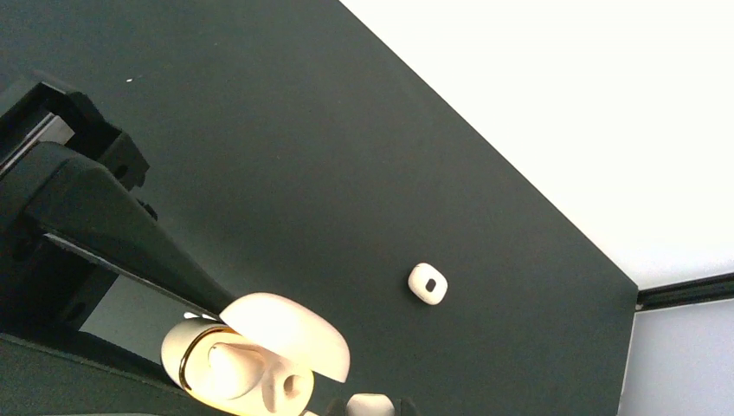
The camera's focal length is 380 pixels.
Compute the depth of the small white case at (428, 283) in camera coordinates. 49.9 cm
Compute the depth of the point at (395, 394) in camera coordinates. 44.4 cm
Compute the depth of the point at (492, 18) in camera coordinates. 56.9 cm
